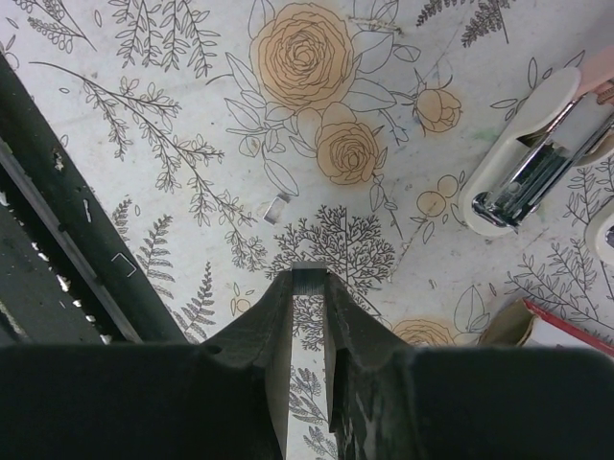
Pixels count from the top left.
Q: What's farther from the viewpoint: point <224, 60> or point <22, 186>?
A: Point <22, 186>
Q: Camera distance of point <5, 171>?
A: 18.0 centimetres
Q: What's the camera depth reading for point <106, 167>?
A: 16.9 centimetres
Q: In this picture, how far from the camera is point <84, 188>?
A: 19.2 centimetres
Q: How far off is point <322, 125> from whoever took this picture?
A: 15.6 centimetres
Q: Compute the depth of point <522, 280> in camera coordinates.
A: 17.2 centimetres
